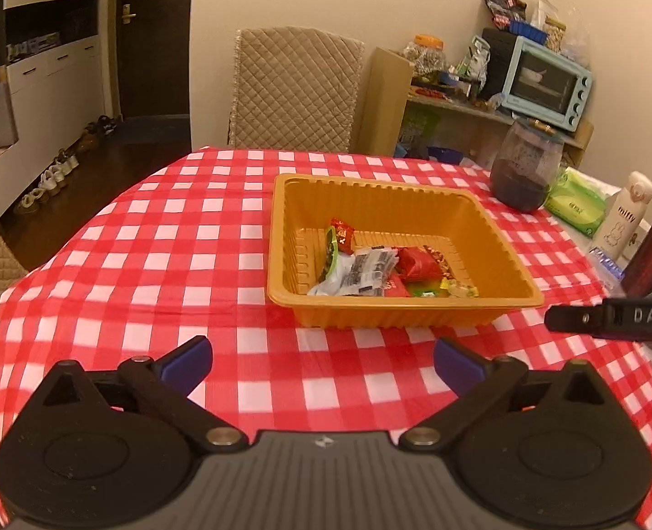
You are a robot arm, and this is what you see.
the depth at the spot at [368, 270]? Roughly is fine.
Approximately 336mm.

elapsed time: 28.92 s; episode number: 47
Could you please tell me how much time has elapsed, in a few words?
28.92 seconds

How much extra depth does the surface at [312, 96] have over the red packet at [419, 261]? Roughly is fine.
Approximately 692mm.

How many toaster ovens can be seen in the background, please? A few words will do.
One toaster oven

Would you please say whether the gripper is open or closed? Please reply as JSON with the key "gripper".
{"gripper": "open"}

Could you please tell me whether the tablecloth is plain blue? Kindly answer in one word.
No

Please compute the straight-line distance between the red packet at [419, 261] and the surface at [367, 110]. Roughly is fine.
Approximately 1112mm.

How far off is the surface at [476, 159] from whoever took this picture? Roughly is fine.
Approximately 1370mm.

